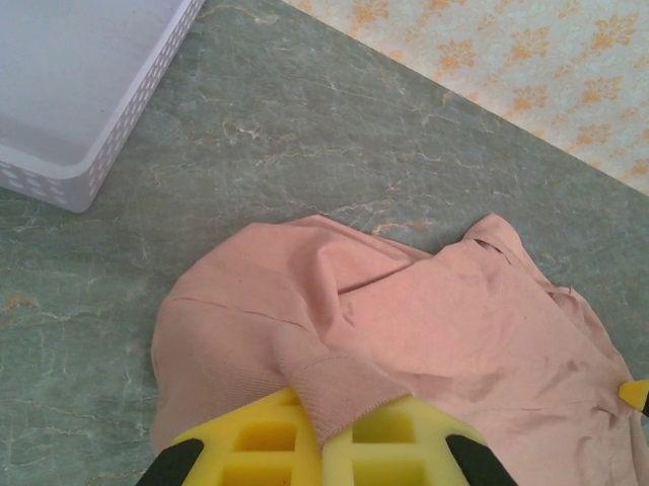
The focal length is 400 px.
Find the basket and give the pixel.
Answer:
(132, 111)

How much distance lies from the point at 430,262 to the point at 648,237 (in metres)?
0.54

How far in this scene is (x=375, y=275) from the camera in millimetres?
349

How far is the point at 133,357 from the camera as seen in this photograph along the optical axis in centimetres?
29.2

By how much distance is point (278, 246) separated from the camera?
33.0 centimetres

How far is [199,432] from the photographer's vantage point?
67 millimetres

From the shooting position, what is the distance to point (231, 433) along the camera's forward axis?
67mm

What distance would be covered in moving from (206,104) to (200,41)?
0.272 ft

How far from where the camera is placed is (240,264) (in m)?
0.31

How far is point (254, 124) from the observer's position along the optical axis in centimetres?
41.3

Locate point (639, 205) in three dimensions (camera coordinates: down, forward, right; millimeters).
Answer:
(-70, 709, 574)

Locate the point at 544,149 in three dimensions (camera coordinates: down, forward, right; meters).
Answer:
(-0.153, 0.638, 0.362)

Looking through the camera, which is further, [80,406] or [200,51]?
[200,51]

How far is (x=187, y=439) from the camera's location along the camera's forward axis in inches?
2.59

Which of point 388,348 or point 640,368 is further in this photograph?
point 640,368

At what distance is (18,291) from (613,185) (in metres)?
0.85

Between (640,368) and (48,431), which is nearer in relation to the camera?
(48,431)

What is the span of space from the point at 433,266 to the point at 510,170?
0.936ft
